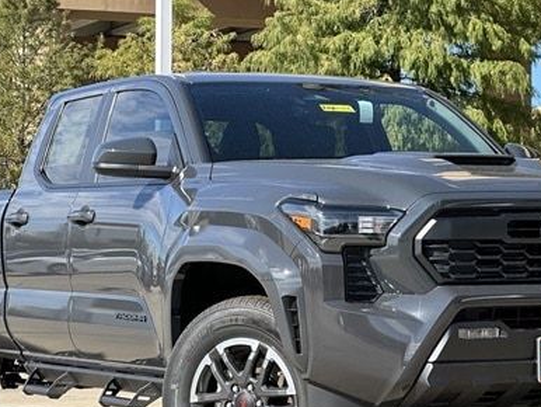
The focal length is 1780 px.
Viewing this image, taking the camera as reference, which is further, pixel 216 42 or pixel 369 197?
pixel 216 42

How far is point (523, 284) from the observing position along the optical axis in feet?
24.5

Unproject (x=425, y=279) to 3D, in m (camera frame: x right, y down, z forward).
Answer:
(0.64, 0.31, 7.29)

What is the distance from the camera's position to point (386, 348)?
7227 mm

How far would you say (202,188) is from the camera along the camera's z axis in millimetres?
8308

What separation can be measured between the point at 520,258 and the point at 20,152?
119 ft

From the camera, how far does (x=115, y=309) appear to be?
8.88m

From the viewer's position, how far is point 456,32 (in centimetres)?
3023

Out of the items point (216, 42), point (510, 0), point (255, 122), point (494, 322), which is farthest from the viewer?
point (216, 42)

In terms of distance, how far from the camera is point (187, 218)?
8262mm

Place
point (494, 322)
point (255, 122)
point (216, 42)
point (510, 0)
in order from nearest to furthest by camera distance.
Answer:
point (494, 322) < point (255, 122) < point (510, 0) < point (216, 42)

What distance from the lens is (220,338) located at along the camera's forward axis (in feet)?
25.9

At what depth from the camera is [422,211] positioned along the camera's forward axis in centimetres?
733

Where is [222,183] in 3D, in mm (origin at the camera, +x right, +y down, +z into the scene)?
(-223, -94, 8220)

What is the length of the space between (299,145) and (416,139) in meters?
0.78

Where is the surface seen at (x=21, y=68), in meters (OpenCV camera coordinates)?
(-5.90, -3.21, 42.44)

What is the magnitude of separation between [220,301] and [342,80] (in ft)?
5.79

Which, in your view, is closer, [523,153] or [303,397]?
[303,397]

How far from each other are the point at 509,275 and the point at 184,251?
1571 mm

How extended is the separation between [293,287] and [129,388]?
1.85 meters

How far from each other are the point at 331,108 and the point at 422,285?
2105 mm

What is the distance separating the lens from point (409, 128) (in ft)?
31.3
